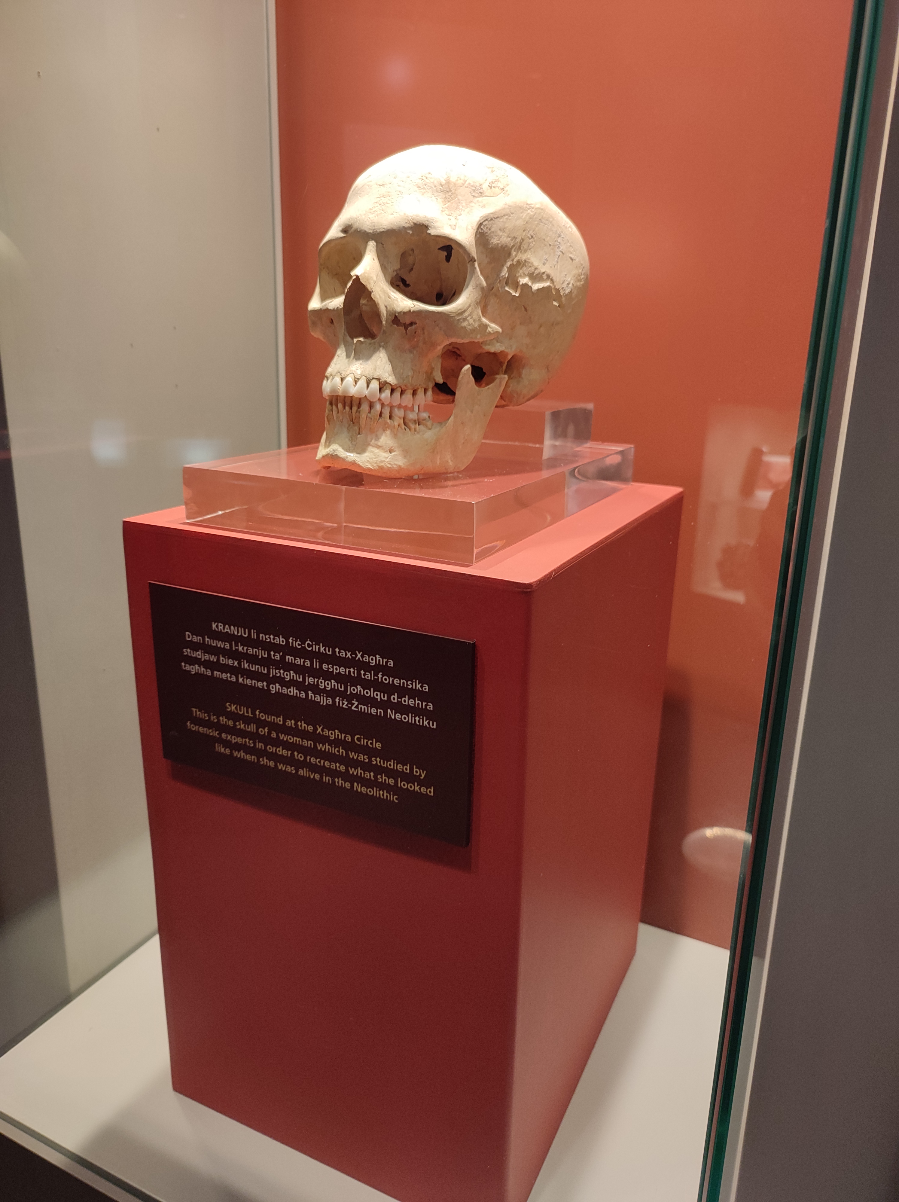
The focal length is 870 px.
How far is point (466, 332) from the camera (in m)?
0.434
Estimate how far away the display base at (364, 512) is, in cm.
54.1
